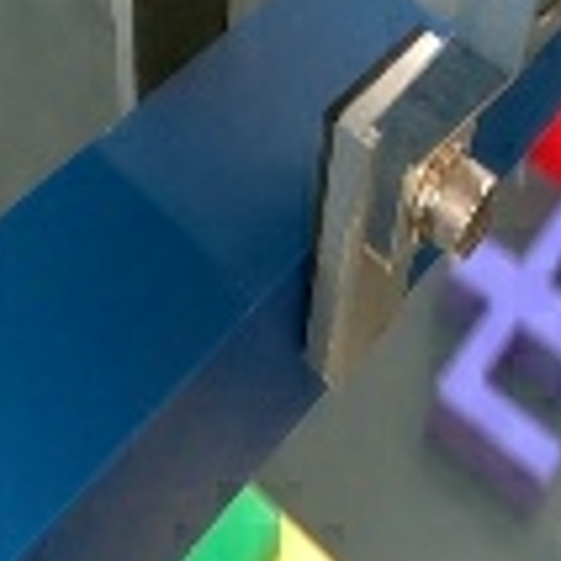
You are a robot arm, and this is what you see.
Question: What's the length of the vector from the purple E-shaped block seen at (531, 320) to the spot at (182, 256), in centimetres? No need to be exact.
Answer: 37 centimetres.

